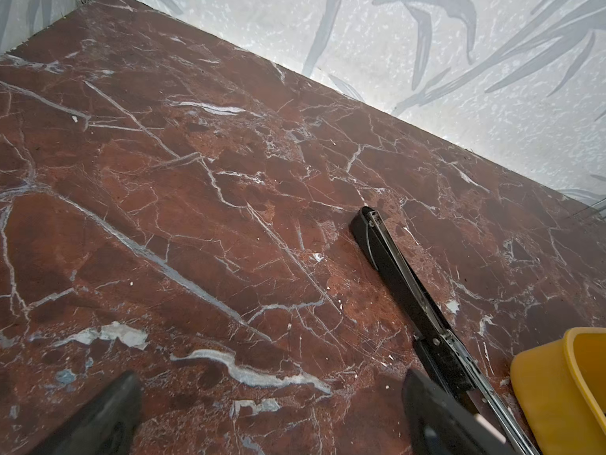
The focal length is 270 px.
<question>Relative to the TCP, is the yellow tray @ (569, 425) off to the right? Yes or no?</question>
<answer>yes</answer>
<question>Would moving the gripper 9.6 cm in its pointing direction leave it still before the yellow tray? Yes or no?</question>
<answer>no</answer>
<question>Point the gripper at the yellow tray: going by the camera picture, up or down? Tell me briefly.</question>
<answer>Down from the camera's view.</answer>
